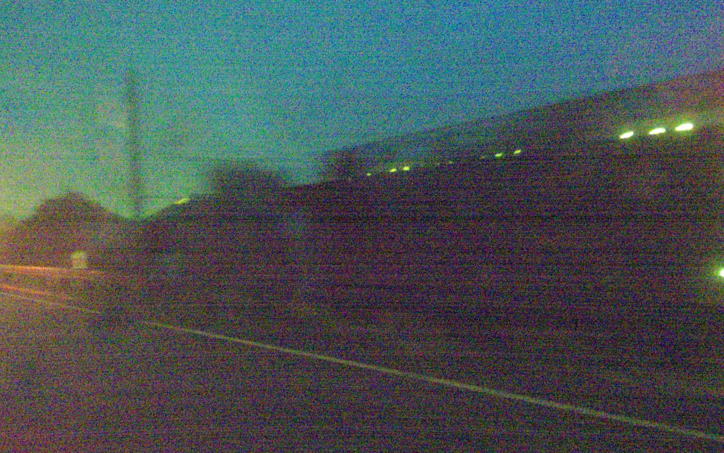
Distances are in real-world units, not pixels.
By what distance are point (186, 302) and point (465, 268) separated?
6.47 meters

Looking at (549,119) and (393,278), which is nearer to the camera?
(549,119)

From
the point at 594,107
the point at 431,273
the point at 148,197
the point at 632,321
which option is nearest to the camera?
the point at 632,321

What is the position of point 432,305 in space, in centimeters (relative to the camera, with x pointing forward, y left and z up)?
(636, -94, -104)

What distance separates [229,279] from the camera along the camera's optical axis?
9.68m

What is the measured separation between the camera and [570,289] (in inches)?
226

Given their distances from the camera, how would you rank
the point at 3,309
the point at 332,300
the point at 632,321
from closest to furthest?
the point at 632,321
the point at 332,300
the point at 3,309

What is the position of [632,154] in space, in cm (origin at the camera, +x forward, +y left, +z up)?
(540, -296, 76)

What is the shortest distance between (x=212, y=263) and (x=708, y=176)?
849cm

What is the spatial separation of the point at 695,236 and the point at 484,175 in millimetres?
2339

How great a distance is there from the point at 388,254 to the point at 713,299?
12.8 ft

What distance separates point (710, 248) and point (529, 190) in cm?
188

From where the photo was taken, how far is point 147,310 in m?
10.5

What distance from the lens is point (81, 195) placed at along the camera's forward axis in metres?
17.4

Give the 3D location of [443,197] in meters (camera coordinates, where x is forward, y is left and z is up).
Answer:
(6.76, -1.14, 0.39)

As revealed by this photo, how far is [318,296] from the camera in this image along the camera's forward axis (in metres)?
7.70

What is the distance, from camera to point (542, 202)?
6.01 meters

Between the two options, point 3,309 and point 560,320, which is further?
point 3,309

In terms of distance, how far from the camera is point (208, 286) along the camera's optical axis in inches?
374

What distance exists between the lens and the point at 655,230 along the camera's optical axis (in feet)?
17.2

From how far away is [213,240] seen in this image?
1010cm

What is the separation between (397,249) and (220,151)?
5.37 metres

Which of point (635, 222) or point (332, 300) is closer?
point (635, 222)
